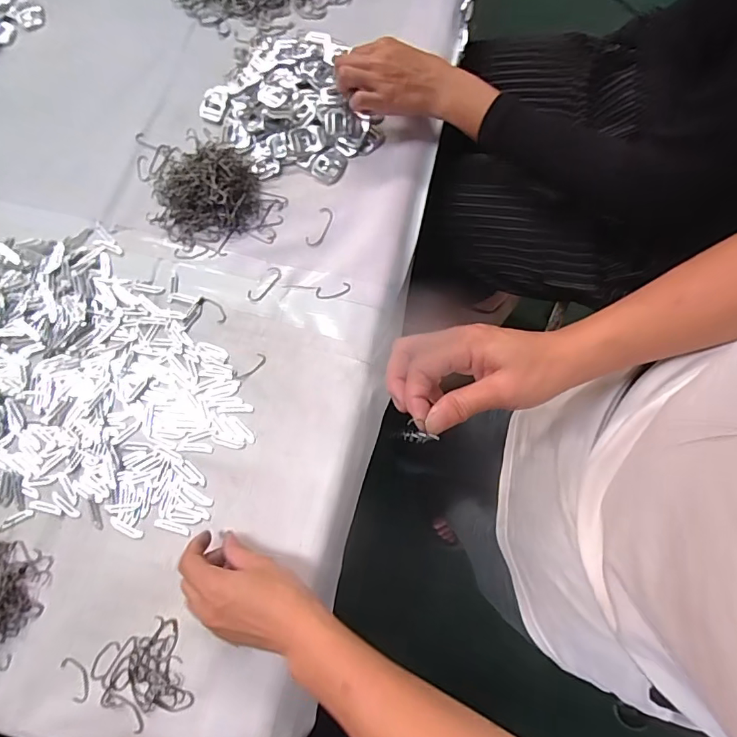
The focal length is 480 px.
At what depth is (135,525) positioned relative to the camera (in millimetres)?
453

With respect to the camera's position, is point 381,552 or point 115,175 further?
point 381,552

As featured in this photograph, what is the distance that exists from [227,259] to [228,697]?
0.414m

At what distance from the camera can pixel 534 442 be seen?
1.312 feet

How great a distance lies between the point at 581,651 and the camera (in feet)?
1.224

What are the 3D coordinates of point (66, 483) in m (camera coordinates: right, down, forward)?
(-0.291, 0.110, 0.463)

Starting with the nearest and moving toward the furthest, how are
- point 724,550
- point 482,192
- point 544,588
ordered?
point 724,550 < point 544,588 < point 482,192

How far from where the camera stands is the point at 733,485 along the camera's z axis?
0.197 metres

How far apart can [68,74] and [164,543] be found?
1.849 feet

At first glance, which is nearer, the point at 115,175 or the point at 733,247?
the point at 733,247

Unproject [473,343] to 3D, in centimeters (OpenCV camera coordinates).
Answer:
(6.7, -1.6, 30.7)

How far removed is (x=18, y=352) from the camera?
1.612ft

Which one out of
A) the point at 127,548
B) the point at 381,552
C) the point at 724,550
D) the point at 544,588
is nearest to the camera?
the point at 724,550

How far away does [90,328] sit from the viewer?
49.7 cm

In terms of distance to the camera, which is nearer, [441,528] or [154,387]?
[154,387]

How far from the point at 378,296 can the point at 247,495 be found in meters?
0.238

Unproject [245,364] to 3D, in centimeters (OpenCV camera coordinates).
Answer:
(-12.4, -0.4, 48.5)

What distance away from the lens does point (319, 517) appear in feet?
1.483

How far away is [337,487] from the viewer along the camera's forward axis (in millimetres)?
464

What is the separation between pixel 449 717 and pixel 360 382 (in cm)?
28.0

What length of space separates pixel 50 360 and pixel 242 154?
0.983 feet

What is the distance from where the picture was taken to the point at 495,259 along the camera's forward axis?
2.029 ft

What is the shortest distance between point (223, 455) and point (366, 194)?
316mm
